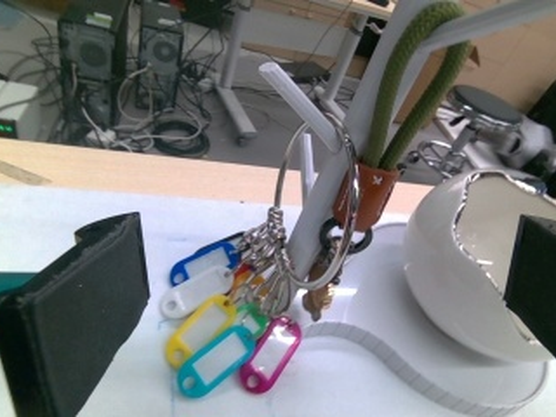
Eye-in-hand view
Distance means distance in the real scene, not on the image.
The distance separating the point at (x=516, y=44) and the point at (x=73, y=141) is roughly 2.80 meters.
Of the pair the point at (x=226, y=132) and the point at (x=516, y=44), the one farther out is the point at (x=516, y=44).
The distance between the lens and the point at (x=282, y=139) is 1.72 meters.
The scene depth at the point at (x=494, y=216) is 0.29 meters.
